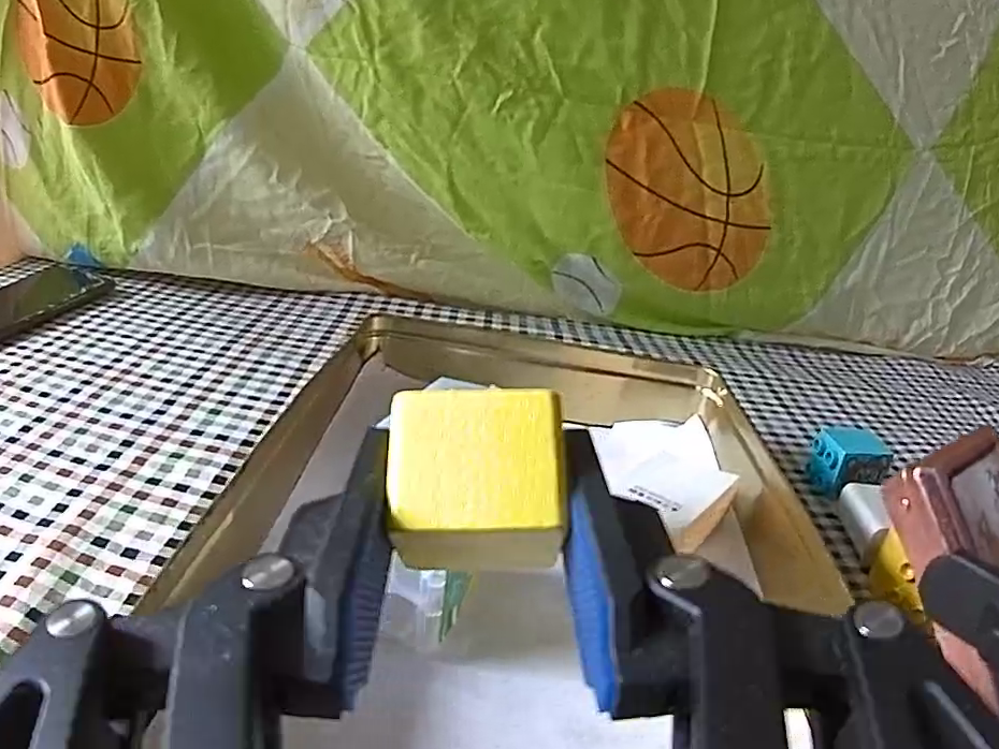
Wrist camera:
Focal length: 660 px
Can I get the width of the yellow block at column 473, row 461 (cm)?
2.8 cm
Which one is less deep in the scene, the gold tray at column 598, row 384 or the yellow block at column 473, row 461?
The yellow block
